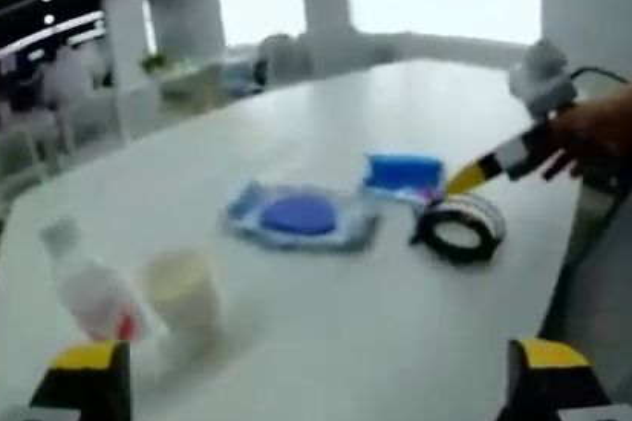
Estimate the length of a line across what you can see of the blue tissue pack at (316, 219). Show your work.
Actual span ≈ 21.6 cm
Edge pixels: (224, 211), (375, 225)
Span in the image = √((375 − 224)² + (225 − 211)²) = 152 px
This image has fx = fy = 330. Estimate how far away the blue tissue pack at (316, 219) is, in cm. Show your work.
Depth = focal length × actual span ÷ span in the image = 330 × 21.6 ÷ 152 = 46.9 cm
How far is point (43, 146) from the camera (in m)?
1.711
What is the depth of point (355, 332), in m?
0.293
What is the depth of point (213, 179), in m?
0.620
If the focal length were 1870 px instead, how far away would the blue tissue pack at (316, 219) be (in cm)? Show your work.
Depth = focal length × actual span ÷ span in the image = 1870 × 21.6 ÷ 152 = 265.7 cm
